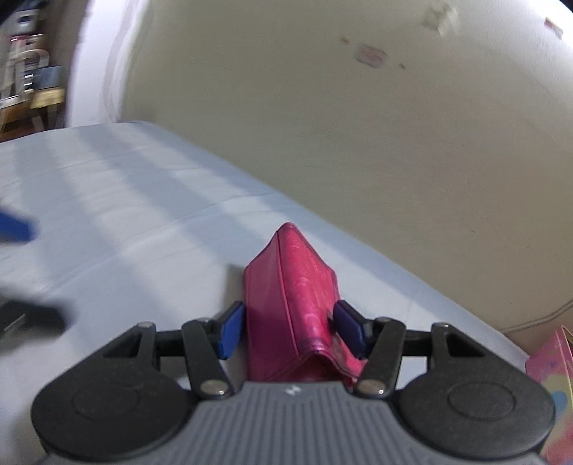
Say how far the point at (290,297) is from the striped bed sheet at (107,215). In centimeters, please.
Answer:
Approx. 17.0cm
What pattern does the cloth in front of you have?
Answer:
Pale and grey-blue stripes
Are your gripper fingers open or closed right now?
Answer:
They are open, with a gap between them.
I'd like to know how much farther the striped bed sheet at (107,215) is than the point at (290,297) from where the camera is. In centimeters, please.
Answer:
Approx. 6.2cm
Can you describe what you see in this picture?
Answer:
My two black gripper fingers are on either side of a dark red, shiny, creased object on a striped cloth, with a plain beige surface behind and other items partly in view at the edges.
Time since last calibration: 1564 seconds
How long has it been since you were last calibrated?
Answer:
It has been 1564 seconds since my last calibration.
